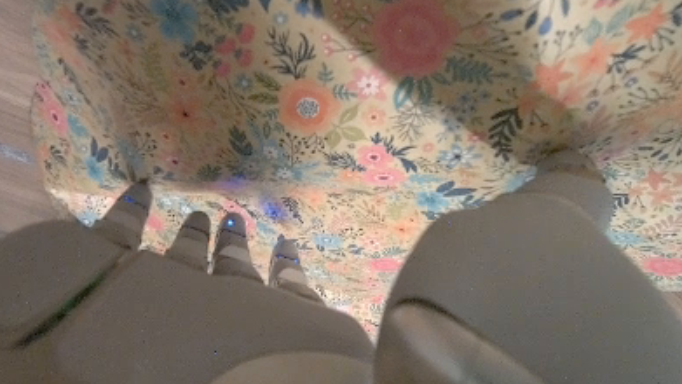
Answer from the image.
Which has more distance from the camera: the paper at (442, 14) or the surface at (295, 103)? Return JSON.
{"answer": "surface at (295, 103)"}
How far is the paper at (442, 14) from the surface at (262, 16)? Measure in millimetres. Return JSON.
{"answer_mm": 47}
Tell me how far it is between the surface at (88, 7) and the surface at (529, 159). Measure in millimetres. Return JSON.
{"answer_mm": 145}
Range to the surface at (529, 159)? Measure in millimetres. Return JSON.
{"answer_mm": 132}
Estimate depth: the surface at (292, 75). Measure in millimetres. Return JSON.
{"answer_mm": 116}
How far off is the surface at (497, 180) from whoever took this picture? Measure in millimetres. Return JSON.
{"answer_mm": 140}
